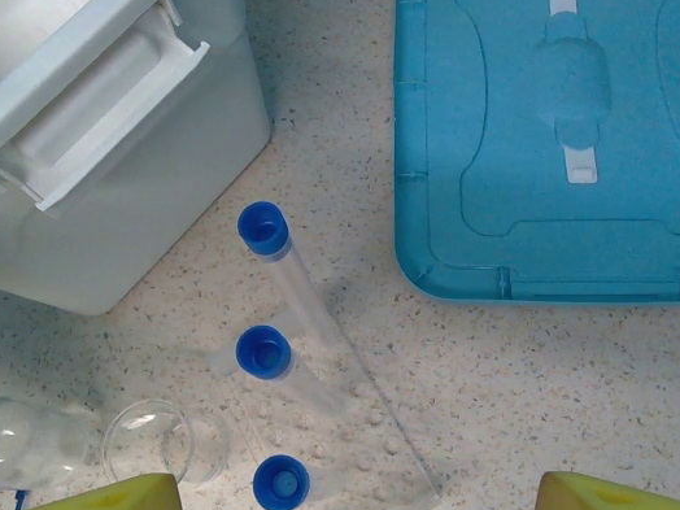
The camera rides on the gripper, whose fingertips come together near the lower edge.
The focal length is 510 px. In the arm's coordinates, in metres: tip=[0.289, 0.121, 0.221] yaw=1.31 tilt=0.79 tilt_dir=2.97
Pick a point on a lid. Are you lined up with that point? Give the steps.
Lid: at (579, 135)
Spot straight below the gripper: (389, 488)
Offset right in the image ~ 0.135 m
Offset up in the image ~ 0.220 m
Image right, in the arm's axes = (cos(yaw), sin(yaw)) = (cos(1.31), sin(1.31)) = (0.258, 0.966)
Image up, in the arm's axes = (-sin(yaw), cos(yaw)) = (-0.966, 0.258)
Move = offset right * image right + offset up * image up = 0.135 * (0.258, 0.966) + 0.220 * (-0.966, 0.258) = (-0.178, 0.187) m
Target = tip + move = (0.289, 0.121) + (-0.178, 0.187) = (0.111, 0.308) m
Length of the move = sqrt((-0.178)**2 + 0.187**2) = 0.258 m
Lined up (within 0.02 m)? 0.258 >= 0.02, so no
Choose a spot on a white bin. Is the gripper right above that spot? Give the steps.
White bin: at (95, 122)
Spot straight below the gripper: (389, 488)
Offset right in the image ~ -0.116 m
Offset up in the image ~ 0.148 m
Image right, in the arm's axes = (cos(yaw), sin(yaw)) = (cos(1.31), sin(1.31)) = (0.258, 0.966)
Image up, in the arm's axes = (-sin(yaw), cos(yaw)) = (-0.966, 0.258)
Move = offset right * image right + offset up * image up = -0.116 * (0.258, 0.966) + 0.148 * (-0.966, 0.258) = (-0.173, -0.074) m
Target = tip + move = (0.289, 0.121) + (-0.173, -0.074) = (0.116, 0.047) m
Length of the move = sqrt((-0.173)**2 + (-0.074)**2) = 0.188 m
Lined up (within 0.02 m)? 0.188 >= 0.02, so no
